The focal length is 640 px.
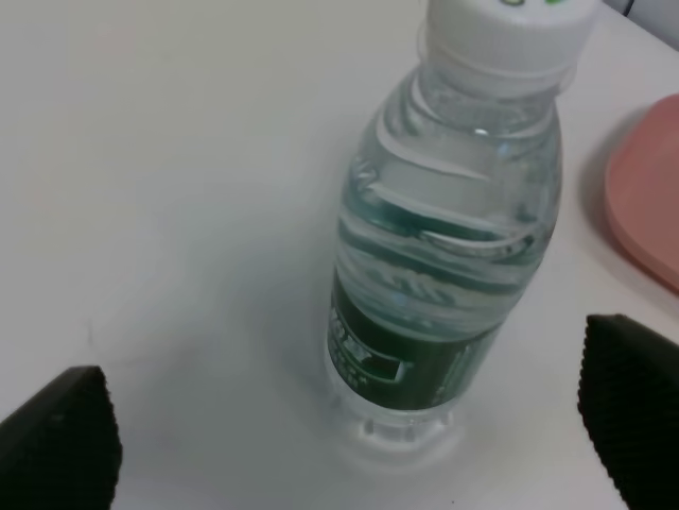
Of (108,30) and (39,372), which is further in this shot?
(108,30)

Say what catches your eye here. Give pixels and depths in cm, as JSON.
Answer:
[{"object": "bottle", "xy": [446, 276], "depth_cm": 16.7}]

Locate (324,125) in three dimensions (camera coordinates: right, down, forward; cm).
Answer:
(-0.7, -7.3, 35.2)

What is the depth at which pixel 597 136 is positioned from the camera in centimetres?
36.9

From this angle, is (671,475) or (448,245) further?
(448,245)

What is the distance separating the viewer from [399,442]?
252mm

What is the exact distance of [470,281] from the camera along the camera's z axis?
0.168m

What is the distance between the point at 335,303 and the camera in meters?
0.209

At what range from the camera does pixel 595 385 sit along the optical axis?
0.109m

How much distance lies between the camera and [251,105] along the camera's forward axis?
1.162 ft

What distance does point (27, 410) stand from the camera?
95 millimetres

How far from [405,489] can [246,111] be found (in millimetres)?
214

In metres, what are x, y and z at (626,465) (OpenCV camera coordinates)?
(0.044, 0.032, 0.099)

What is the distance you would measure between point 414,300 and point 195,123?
8.27 inches

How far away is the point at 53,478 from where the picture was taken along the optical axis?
0.092 metres

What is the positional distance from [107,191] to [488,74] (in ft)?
0.757

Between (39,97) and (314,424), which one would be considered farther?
(39,97)

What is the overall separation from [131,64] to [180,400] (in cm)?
20.5
